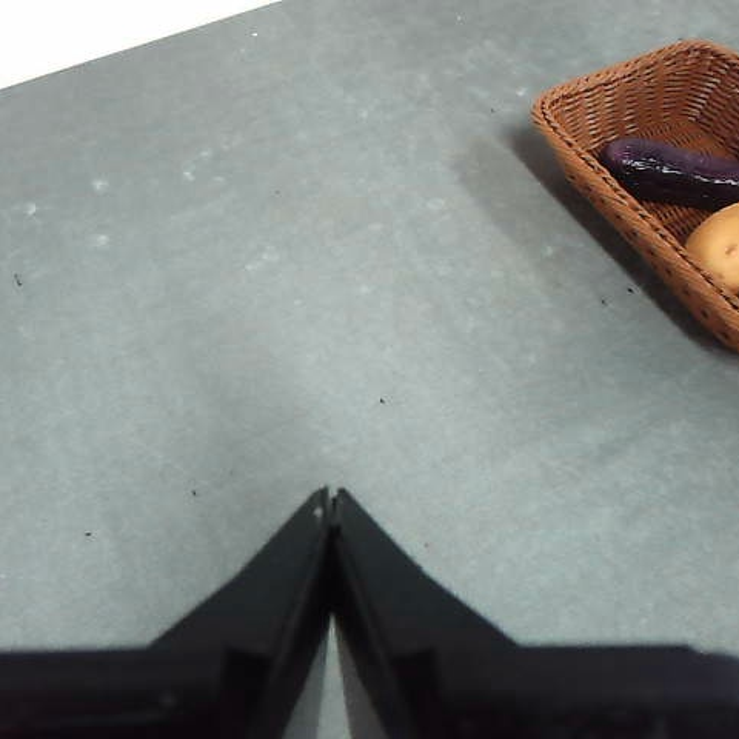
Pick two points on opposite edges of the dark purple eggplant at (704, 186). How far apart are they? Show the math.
Actual size ≈ 4.0 cm
Opposite edges: (701, 208), (710, 155)
Apparent size = √((710 − 701)² + (208 − 155)²) = 54 px
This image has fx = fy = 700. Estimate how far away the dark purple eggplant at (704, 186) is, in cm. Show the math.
Depth = focal length × actual size ÷ apparent size = 700 × 4.0 ÷ 54 = 51.9 cm
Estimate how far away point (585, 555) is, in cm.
43.1
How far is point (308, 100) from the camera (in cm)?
69.0
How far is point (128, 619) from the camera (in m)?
0.43
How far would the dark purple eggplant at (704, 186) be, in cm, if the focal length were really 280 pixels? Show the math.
Depth = focal length × actual size ÷ apparent size = 280 × 4.0 ÷ 54 = 20.7 cm
